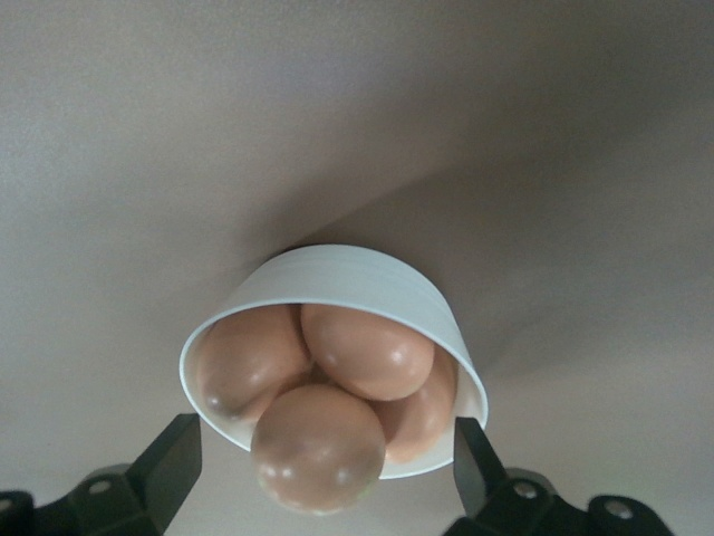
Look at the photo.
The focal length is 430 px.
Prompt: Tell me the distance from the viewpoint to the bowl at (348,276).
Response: The camera is 14.3 centimeters from the bowl at (348,276).

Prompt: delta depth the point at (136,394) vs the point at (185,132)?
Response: Estimated 12.0 centimeters.

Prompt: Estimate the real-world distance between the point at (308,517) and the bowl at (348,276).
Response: Roughly 31.6 centimeters.

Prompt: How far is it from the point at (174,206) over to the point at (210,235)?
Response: About 1.8 centimeters, straight-line.

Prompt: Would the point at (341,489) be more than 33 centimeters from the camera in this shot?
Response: Nope.

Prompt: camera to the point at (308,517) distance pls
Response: Close to 37.3 centimeters.

